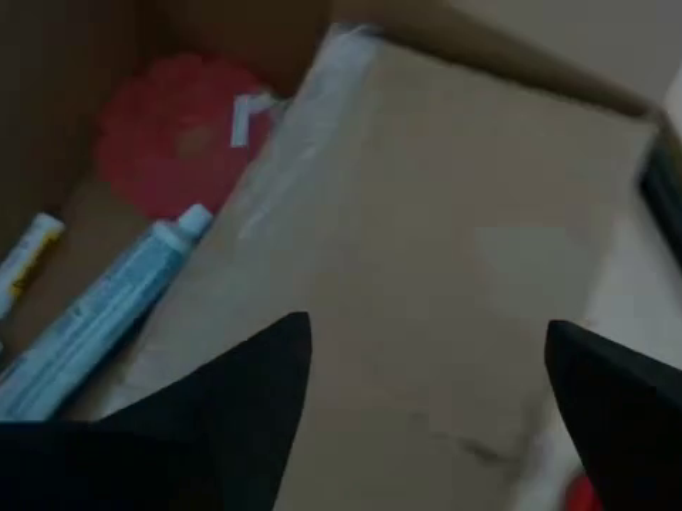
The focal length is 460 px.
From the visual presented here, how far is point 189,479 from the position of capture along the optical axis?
0.187ft

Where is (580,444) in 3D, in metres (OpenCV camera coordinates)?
(0.048, 0.038, 0.087)

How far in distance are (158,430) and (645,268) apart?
0.387 metres

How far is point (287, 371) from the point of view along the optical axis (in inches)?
3.55

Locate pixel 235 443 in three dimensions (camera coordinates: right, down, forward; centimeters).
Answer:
(-1.5, 2.7, 6.9)

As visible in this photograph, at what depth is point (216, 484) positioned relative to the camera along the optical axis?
0.064 metres

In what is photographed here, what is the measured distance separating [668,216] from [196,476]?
404 millimetres

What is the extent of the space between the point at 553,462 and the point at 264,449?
0.300 metres

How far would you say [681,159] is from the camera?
1.178 feet

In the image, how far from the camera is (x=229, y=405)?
2.66 inches

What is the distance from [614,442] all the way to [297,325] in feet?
0.212

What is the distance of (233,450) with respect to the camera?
69 mm

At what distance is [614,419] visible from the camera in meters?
0.075

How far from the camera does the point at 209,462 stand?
6.2 centimetres
